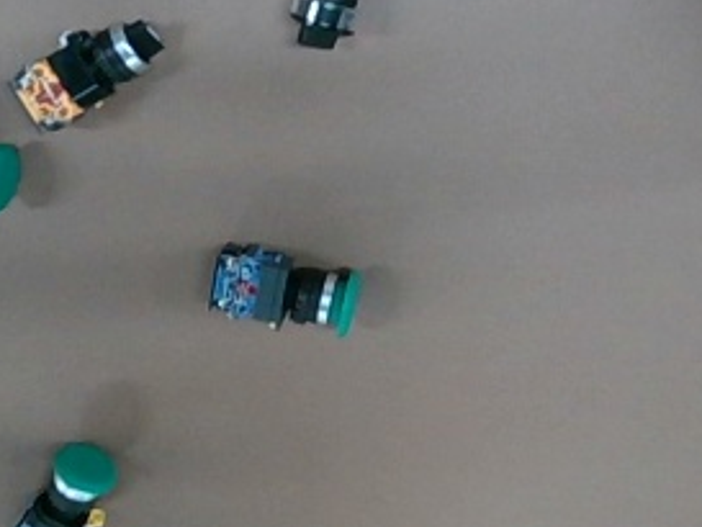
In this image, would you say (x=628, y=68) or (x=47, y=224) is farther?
(x=47, y=224)

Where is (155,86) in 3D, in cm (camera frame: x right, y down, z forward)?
(-10.5, -9.6, 54.0)

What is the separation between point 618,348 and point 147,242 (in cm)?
27.6

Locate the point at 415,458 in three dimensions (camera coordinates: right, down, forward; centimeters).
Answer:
(3.9, 11.7, 60.1)

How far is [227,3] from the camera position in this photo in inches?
20.63

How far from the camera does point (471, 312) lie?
569mm

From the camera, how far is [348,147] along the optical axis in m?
0.54

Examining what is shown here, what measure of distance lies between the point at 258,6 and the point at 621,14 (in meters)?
0.19

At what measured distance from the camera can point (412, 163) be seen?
1.788 feet

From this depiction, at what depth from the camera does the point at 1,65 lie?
541mm

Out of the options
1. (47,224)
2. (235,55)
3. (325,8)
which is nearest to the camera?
(325,8)

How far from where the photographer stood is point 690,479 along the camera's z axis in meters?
0.59

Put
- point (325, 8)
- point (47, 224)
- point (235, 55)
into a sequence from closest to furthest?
point (325, 8), point (235, 55), point (47, 224)

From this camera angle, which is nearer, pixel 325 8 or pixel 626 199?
pixel 325 8

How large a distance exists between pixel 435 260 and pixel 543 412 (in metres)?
0.11

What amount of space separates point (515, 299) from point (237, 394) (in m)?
0.17

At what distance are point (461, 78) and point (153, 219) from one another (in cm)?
18.9

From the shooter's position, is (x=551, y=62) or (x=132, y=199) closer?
(x=551, y=62)

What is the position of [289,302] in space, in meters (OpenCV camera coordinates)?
(-0.033, 0.021, 0.551)

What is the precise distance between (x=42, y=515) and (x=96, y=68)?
0.878 ft

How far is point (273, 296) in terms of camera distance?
54.3 centimetres

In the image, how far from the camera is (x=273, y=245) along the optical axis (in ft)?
1.85

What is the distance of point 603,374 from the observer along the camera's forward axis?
57.7 cm
